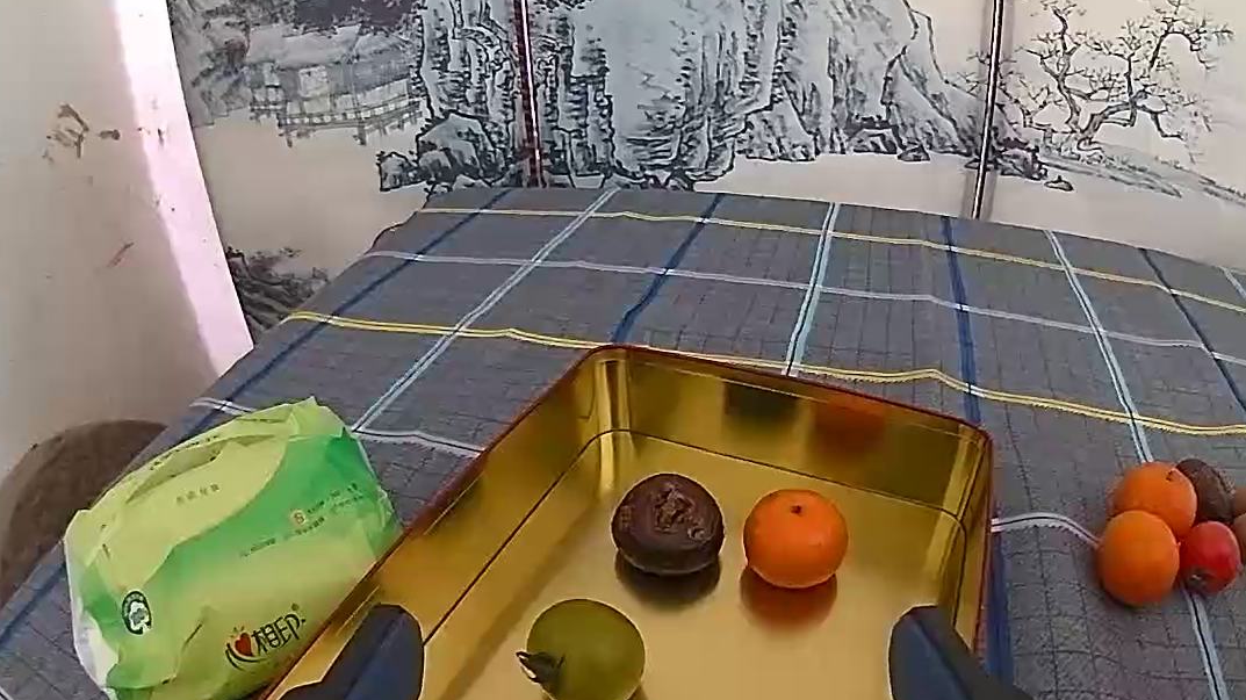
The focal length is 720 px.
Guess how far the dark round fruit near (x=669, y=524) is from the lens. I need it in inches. Approximately 10 in.
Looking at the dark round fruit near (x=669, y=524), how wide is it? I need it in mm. Approximately 42 mm.
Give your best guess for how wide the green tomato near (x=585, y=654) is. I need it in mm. Approximately 38 mm.
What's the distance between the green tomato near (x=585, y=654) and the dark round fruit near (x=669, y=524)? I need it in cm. Approximately 7 cm.
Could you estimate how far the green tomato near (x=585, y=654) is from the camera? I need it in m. Approximately 0.21 m.
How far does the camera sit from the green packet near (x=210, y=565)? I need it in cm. Approximately 20 cm.
